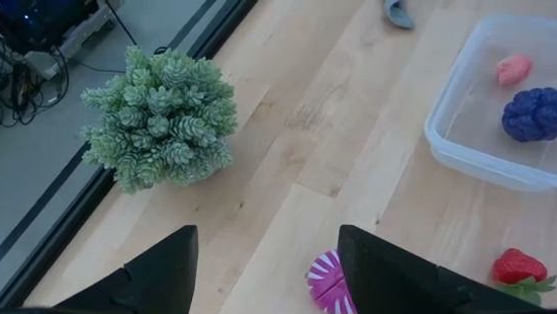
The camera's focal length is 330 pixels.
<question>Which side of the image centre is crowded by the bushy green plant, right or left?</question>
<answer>Left.</answer>
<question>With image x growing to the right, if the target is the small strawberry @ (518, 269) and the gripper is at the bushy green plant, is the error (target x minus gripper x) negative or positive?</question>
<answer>Positive.</answer>
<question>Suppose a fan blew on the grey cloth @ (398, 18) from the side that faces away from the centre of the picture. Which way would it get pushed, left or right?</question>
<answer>Left.</answer>
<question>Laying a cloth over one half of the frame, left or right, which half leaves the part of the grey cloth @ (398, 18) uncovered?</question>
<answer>Left.</answer>
